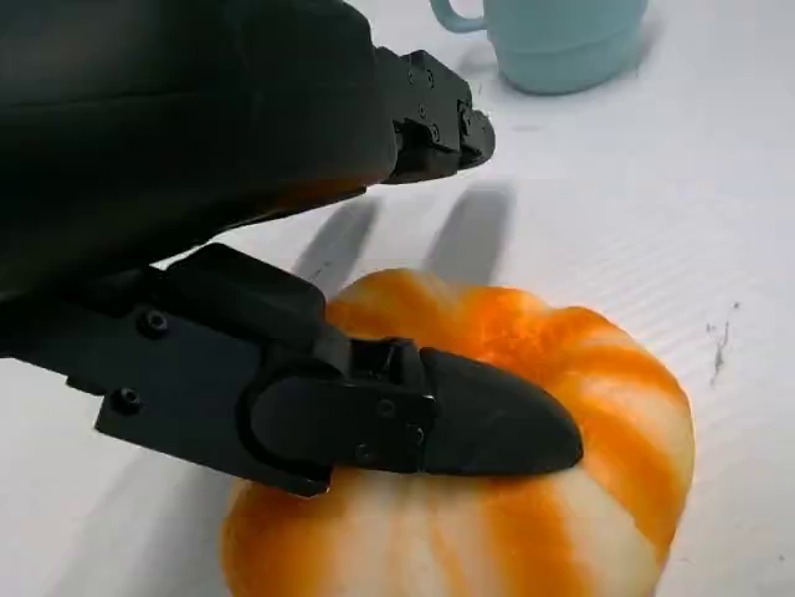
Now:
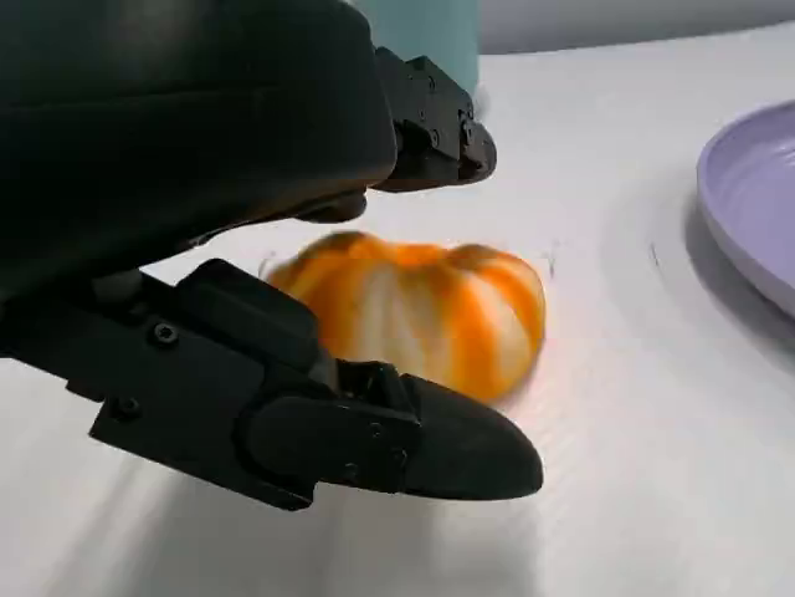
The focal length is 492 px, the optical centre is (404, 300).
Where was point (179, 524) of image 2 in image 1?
out of view
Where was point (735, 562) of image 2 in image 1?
out of view
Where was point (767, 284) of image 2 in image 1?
out of view
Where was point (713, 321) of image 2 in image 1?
out of view
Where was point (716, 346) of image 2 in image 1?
out of view
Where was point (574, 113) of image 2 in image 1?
out of view
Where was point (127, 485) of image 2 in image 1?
[124, 563]
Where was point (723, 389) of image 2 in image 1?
out of view
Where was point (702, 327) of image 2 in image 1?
out of view
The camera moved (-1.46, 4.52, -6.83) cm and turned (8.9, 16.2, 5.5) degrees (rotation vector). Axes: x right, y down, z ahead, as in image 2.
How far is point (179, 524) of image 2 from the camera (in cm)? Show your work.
Same point in image 1: out of view, so can't triangulate
Depth by eye ~ 16.0 cm
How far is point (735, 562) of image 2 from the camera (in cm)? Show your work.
Same point in image 1: out of view, so can't triangulate
Depth by eye ~ 12.5 cm
